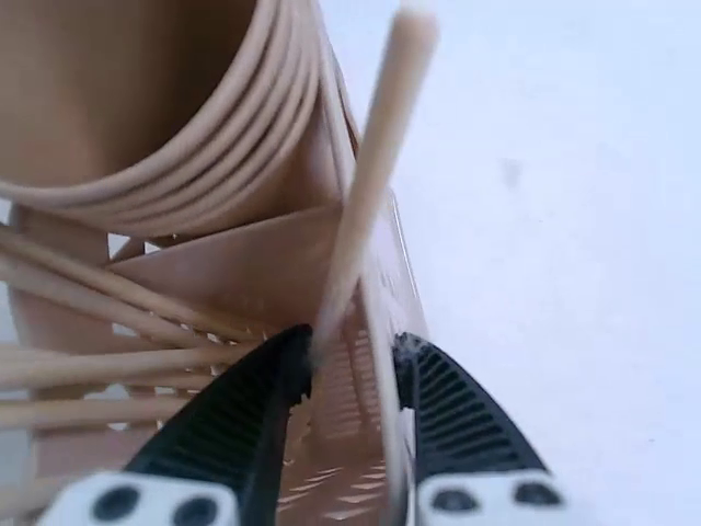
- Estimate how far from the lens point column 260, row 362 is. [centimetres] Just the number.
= 11.5
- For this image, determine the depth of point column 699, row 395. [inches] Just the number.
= 9.1
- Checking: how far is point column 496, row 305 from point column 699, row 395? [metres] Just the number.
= 0.100
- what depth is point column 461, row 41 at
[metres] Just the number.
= 0.278
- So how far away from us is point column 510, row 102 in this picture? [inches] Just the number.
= 10.8
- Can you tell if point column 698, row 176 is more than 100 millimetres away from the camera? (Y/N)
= Y.
